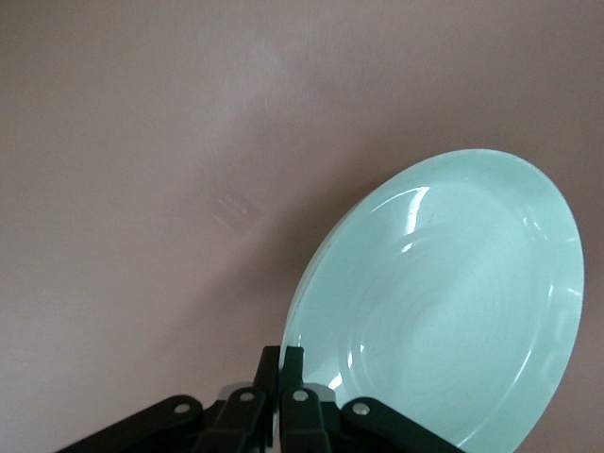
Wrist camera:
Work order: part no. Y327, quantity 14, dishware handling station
For this photo, is point (292, 95) or point (219, 293) closer to the camera? Reply in plain English. Checking point (292, 95) against point (219, 293), the one with less depth is point (292, 95).
Is the green plate located at (453, 311) set back farther from the camera than point (52, 74)? no
Which sits further from the lens, point (122, 416) or point (134, 136)? Reply in plain English. From the camera's viewpoint, the farther of point (134, 136) and point (122, 416) is point (122, 416).
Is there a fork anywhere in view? No, there is no fork in view.
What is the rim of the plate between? The black gripper's jaws
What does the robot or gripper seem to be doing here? It seems to be picking up or holding a plate by its rim.
How far back from the lens is point (422, 176)? Give it in metres. Reply in plain English. The depth of point (422, 176) is 0.155 m.
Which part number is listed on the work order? The part number listed is Y327.
